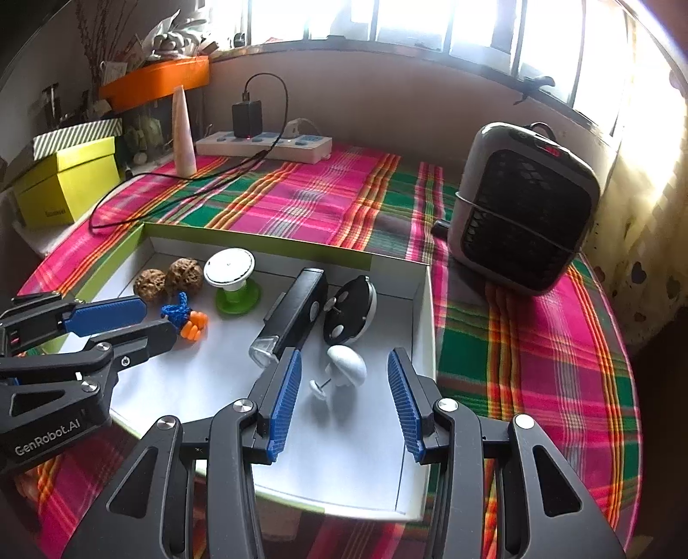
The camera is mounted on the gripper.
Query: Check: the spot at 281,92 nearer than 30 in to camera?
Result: Yes.
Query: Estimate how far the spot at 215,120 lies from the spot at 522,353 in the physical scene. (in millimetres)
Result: 714 mm.
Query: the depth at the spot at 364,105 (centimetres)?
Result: 42.0 cm.
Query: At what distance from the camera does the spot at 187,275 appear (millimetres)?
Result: 160 mm.
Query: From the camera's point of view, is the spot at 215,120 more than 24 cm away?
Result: Yes.
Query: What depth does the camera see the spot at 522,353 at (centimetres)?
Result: 16.2 cm.
